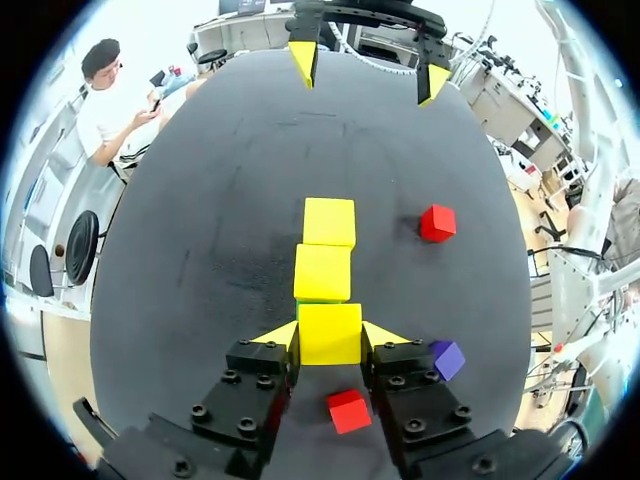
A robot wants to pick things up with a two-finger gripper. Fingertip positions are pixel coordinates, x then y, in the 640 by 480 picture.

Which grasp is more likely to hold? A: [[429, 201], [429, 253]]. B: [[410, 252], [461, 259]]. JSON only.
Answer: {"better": "A", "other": "misses"}

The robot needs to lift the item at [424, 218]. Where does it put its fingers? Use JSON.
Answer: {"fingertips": [[407, 225], [457, 231]]}

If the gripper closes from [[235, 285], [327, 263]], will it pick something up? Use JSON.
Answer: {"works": false, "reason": "finger_hits_object"}

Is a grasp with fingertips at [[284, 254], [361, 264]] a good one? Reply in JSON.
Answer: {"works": true}

